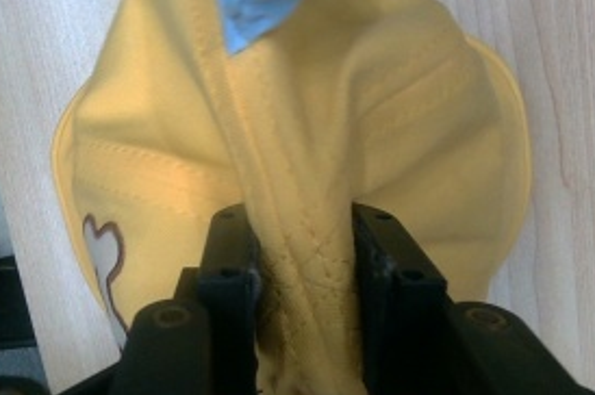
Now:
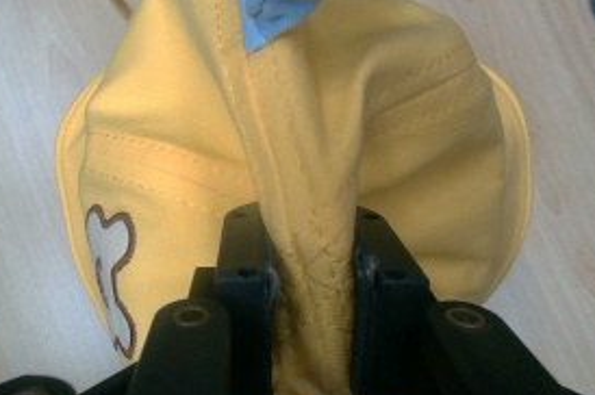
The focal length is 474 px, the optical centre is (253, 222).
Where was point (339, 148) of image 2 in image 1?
moved
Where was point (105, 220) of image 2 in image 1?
moved
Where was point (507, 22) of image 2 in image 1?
out of view
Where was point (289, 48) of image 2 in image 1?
moved
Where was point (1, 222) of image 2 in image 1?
hidden
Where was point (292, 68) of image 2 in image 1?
moved
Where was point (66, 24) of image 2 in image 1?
out of view
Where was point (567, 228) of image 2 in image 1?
out of view
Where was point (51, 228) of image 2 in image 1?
hidden
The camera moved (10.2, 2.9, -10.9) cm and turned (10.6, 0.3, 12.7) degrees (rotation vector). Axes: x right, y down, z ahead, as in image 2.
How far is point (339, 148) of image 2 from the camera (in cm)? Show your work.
In image 1: it moved, so can't triangulate
Estimated depth ≈ 9.1 cm
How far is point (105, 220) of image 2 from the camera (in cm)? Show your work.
In image 1: it moved, so can't triangulate
Estimated depth ≈ 13.3 cm
